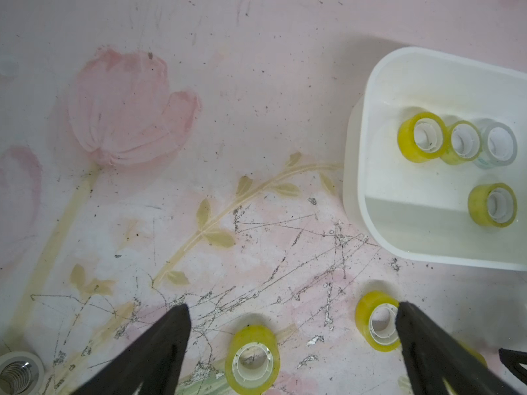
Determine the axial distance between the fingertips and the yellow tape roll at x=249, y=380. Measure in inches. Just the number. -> 1.6
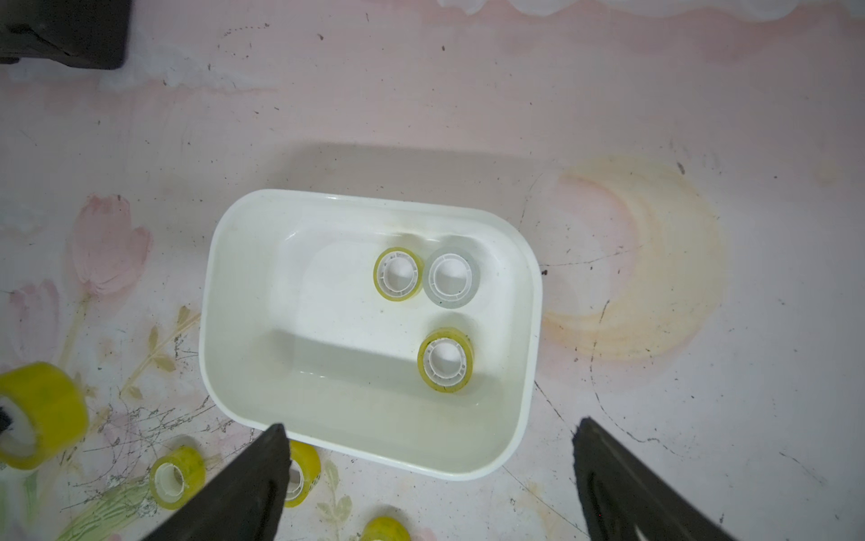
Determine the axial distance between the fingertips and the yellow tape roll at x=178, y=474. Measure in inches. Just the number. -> 4.6
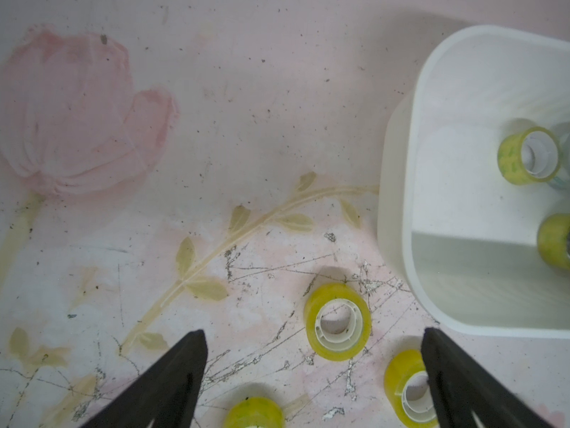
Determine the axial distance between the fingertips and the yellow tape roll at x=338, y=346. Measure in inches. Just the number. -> 2.0
